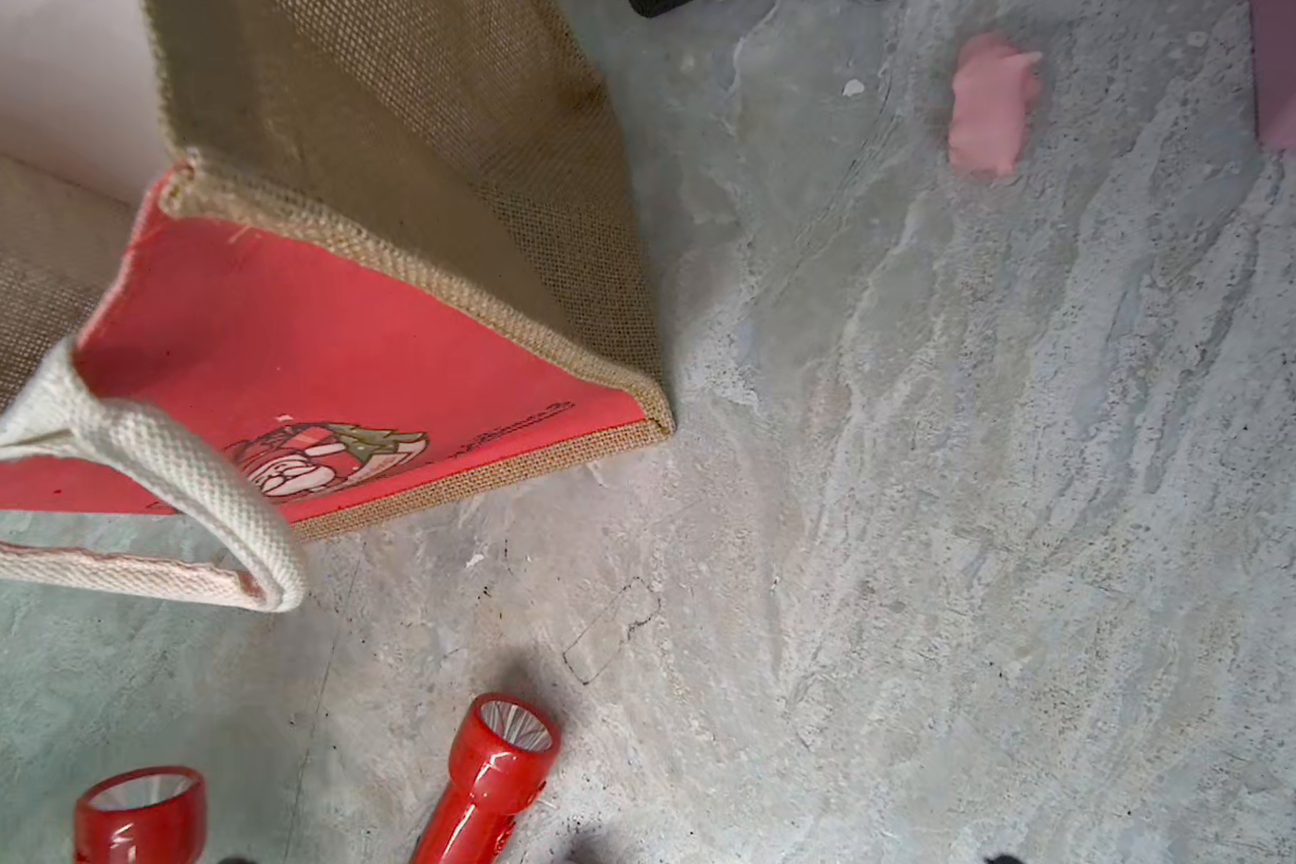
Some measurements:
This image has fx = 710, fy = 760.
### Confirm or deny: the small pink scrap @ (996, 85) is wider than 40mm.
No

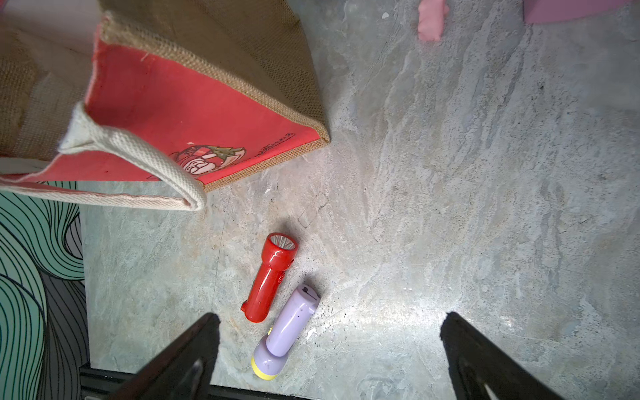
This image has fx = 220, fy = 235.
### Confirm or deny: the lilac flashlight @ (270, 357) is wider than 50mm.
No

